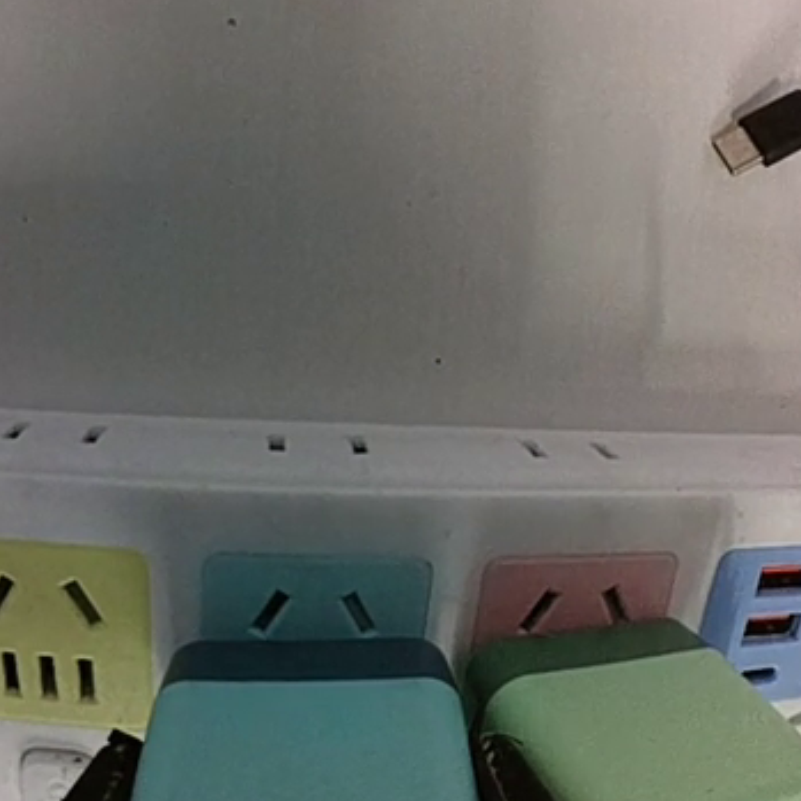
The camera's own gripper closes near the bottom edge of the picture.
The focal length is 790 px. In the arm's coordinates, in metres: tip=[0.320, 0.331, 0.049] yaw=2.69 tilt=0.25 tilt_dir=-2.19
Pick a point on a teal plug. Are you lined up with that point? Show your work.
Teal plug: pixel (304, 797)
Spot straight below the gripper: (287, 598)
Gap right in the image ≈ 0.000 m
Gap up in the image ≈ 0.011 m (measured in the arm's xy plane; from this camera angle, the point appears below the landing spot)
Image right, in the arm's axes = (cos(yaw), sin(yaw)) = (cos(2.69), sin(2.69)) = (-0.900, 0.436)
Image up, in the arm's axes = (-sin(yaw), cos(yaw)) = (-0.436, -0.900)
Move = gap right × image right + gap up × image up = 0.000 × (-0.900, 0.436) + 0.011 × (-0.436, -0.900) = (-0.005, -0.010) m
New position = tip + move = (0.320, 0.331) + (-0.005, -0.010) = (0.315, 0.321) m
Length of the move = √((-0.005)² + (-0.010)²) = 0.011 m
Lined up (within 0.02 m)? 0.011 < 0.02, so yes
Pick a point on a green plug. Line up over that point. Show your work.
Green plug: pixel (650, 749)
Spot straight below the gripper: (287, 598)
Gap right in the image ≈ 0.044 m
Gap up in the image ≈ 0.008 m (measured in the arm's xy plane; from this camera angle, the point appears below the landing spot)
Image right, in the arm's axes = (cos(yaw), sin(yaw)) = (cos(2.69), sin(2.69)) = (-0.900, 0.436)
Image up, in the arm's axes = (-sin(yaw), cos(yaw)) = (-0.436, -0.900)
Move = gap right × image right + gap up × image up = 0.044 × (-0.900, 0.436) + 0.008 × (-0.436, -0.900) = (-0.043, 0.012) m
New position = tip + move = (0.320, 0.331) + (-0.043, 0.012) = (0.277, 0.343) m
Length of the move = √((-0.043)² + 0.012²) = 0.045 m
Lined up to begin with (within 0.02 m)? 0.045 ≥ 0.02, so no
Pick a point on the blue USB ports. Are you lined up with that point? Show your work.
Blue USB ports: pixel (776, 604)
Spot straight below the gripper: (287, 598)
Gap right in the image ≈ 0.086 m
Gap up in the image ≈ 0.006 m
Image right, in the arm's axes = (cos(yaw), sin(yaw)) = (cos(2.69), sin(2.69)) = (-0.900, 0.436)
Image up, in the arm's axes = (-sin(yaw), cos(yaw)) = (-0.436, -0.900)
Move = gap right × image right + gap up × image up = 0.086 × (-0.900, 0.436) + 0.006 × (-0.436, -0.900) = (-0.080, 0.032) m
New position = tip + move = (0.320, 0.331) + (-0.080, 0.032) = (0.240, 0.363) m
Length of the move = √((-0.080)² + 0.032²) = 0.086 m
Lined up (within 0.02 m)? 0.086 ≥ 0.02, so no
